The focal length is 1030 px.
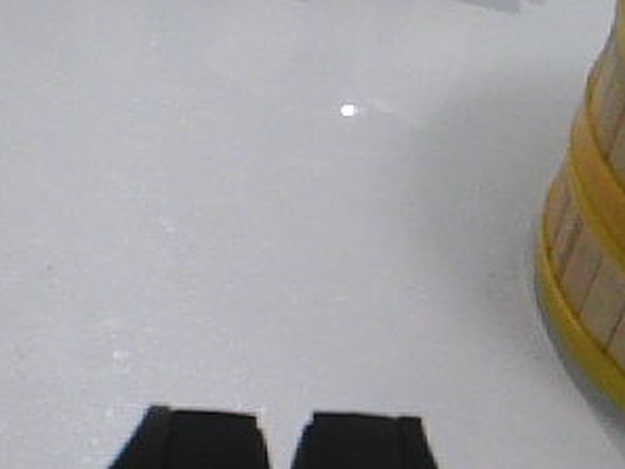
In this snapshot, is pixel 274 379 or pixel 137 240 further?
pixel 137 240

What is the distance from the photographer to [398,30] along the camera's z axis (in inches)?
22.43

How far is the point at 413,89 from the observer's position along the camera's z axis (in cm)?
53.2

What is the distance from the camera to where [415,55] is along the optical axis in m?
0.554

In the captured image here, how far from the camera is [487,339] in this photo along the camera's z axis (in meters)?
0.411

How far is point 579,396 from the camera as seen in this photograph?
1.291 ft

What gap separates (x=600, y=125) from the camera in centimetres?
37.6

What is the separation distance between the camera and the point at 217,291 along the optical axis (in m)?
0.416

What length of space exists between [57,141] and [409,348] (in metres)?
0.191

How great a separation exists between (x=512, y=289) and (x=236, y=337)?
4.68 inches

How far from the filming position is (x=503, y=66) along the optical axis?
0.554m

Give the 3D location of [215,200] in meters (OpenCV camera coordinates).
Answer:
(-0.043, -0.015, 0.455)

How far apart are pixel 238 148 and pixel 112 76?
82mm

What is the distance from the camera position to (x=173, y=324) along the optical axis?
1.313ft

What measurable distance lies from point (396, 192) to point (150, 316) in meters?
0.133

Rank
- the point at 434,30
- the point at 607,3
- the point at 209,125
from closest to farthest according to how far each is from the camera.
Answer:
1. the point at 209,125
2. the point at 434,30
3. the point at 607,3

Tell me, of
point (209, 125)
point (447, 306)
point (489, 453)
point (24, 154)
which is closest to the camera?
point (489, 453)

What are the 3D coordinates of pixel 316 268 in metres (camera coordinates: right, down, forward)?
(0.002, 0.014, 0.431)

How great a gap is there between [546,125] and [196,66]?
0.178m

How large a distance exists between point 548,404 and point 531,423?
0.040 feet

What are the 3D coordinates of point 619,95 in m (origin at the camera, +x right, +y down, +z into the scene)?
(0.105, -0.048, 0.359)

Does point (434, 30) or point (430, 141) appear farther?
point (434, 30)
